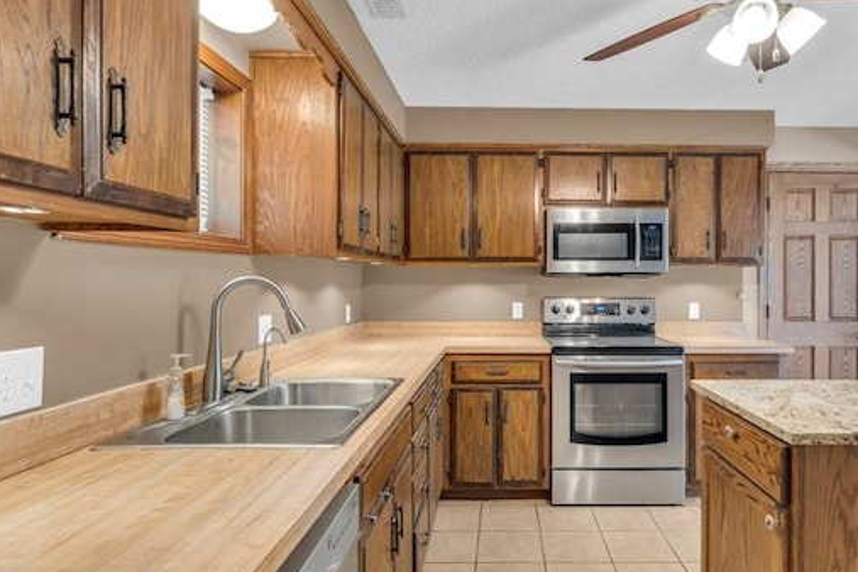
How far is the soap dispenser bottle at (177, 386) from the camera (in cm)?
148.3
